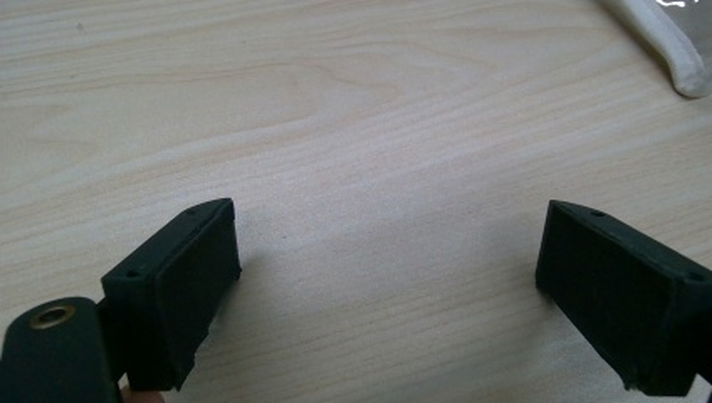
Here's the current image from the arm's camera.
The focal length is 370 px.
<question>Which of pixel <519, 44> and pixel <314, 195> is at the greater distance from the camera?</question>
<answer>pixel <519, 44></answer>
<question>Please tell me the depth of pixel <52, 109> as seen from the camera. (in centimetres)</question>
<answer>about 13.4 centimeters</answer>
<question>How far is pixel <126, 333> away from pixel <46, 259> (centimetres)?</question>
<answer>about 7.1 centimeters</answer>
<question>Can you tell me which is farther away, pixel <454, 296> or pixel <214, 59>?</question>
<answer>pixel <214, 59></answer>
